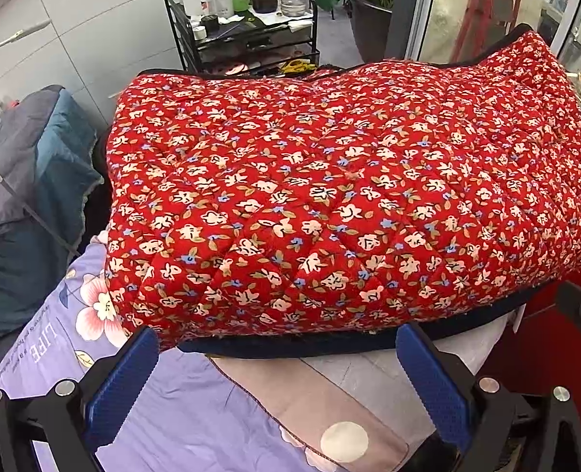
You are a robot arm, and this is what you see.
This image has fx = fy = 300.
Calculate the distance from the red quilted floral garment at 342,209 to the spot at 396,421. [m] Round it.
0.37 m.

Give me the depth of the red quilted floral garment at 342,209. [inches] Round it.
7 in.

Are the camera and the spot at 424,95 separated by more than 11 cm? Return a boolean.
True

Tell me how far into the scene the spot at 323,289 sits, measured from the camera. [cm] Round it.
18 cm.

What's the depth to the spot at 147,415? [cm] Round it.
39 cm.

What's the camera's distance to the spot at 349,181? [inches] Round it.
7 in.

